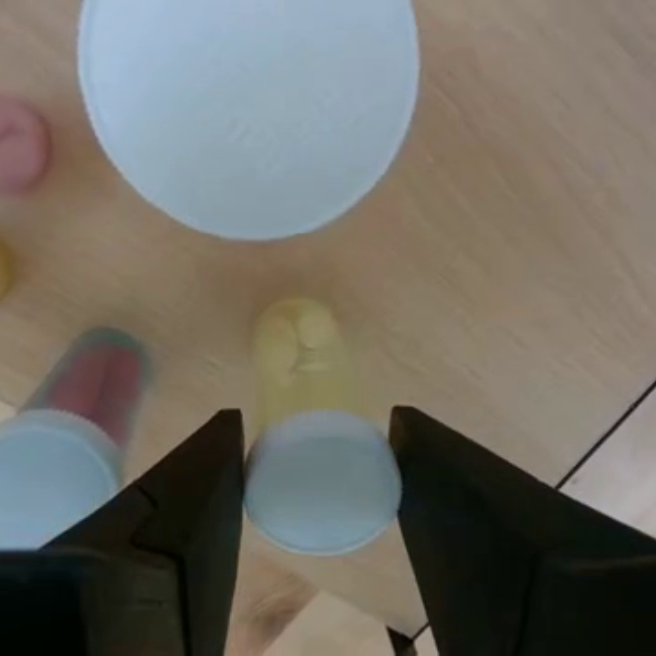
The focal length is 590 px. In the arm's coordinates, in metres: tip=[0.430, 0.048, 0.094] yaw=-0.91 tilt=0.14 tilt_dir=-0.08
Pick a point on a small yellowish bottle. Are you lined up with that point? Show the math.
Small yellowish bottle: at (299, 356)
Where the gripper would land: (315, 436)
Error right in the image ≈ -0.001 m
Error up in the image ≈ 0.011 m
Image right, in the arm's axes = (cos(yaw), sin(yaw)) = (cos(-0.91), sin(-0.91)) = (0.614, -0.790)
Image up, in the arm's axes = (-sin(yaw), cos(yaw)) = (0.790, 0.614)
Move = error right × image right + error up × image up = -0.001 × (0.614, -0.790) + 0.011 × (0.790, 0.614) = (0.008, 0.008) m
New position = tip + move = (0.430, 0.048) + (0.008, 0.008) = (0.438, 0.056) m
Length of the move = √(0.008² + 0.008²) = 0.011 m
Lined up (within 0.02 m)? 0.011 < 0.02, so yes
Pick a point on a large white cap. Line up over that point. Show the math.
Large white cap: at (246, 101)
Where the gripper would land: (315, 436)
Error right in the image ≈ -0.013 m
Error up in the image ≈ 0.056 m
Image right, in the arm's axes = (cos(yaw), sin(yaw)) = (cos(-0.91), sin(-0.91)) = (0.614, -0.790)
Image up, in the arm's axes = (-sin(yaw), cos(yaw)) = (0.790, 0.614)
Move = error right × image right + error up × image up = -0.013 × (0.614, -0.790) + 0.056 × (0.790, 0.614) = (0.036, 0.045) m
New position = tip + move = (0.430, 0.048) + (0.036, 0.045) = (0.466, 0.093) m
Length of the move = √(0.036² + 0.045²) = 0.058 m
Lined up to begin with (within 0.02 m)? 0.058 ≥ 0.02, so no
